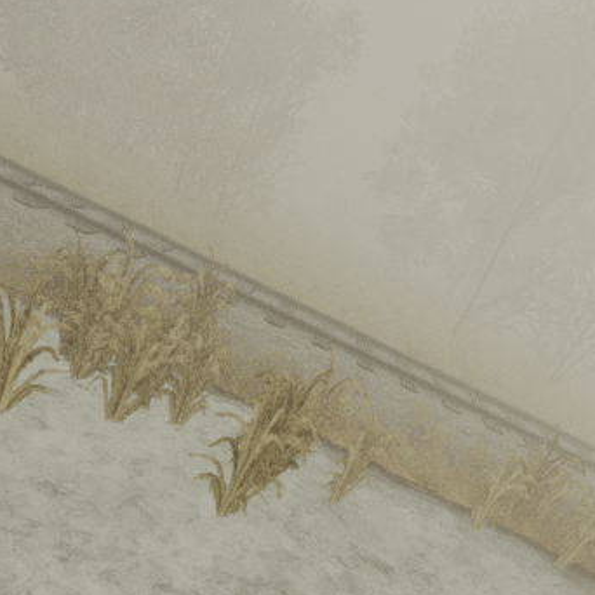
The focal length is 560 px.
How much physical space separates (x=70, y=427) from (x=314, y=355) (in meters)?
4.88

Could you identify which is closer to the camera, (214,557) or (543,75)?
(214,557)

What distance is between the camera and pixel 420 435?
945 centimetres

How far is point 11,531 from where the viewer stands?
15.7 feet

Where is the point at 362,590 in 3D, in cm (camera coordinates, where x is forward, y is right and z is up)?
(572, 73, -329)

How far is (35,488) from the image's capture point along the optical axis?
5.42 meters

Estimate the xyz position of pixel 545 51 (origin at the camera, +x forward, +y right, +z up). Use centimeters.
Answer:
(2779, 1199, 1142)

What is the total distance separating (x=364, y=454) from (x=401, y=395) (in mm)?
3879

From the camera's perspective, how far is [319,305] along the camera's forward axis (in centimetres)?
1571

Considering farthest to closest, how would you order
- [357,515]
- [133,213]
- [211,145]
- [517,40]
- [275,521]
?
[517,40] → [211,145] → [133,213] → [357,515] → [275,521]

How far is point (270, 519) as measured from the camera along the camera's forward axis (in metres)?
6.34

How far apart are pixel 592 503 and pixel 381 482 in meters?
3.26

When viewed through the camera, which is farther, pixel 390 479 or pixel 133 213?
pixel 133 213

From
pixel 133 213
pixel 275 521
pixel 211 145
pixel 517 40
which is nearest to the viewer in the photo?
pixel 275 521

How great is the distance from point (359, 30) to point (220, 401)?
22.9 meters

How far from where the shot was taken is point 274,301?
1279 cm

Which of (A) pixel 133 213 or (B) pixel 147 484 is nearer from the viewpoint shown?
(B) pixel 147 484

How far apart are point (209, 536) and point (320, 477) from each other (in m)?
2.42

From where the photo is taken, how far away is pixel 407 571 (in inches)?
251

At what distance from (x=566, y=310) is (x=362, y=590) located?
18.8 meters

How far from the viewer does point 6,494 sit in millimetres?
5186

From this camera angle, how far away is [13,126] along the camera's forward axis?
21585 mm

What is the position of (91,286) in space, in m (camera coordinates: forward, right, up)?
(7.35, -2.50, 0.05)
